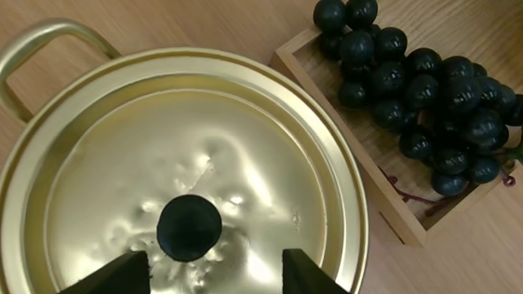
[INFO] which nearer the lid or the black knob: the black knob
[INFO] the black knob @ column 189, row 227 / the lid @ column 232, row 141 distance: 5 cm
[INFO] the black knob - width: 3 cm
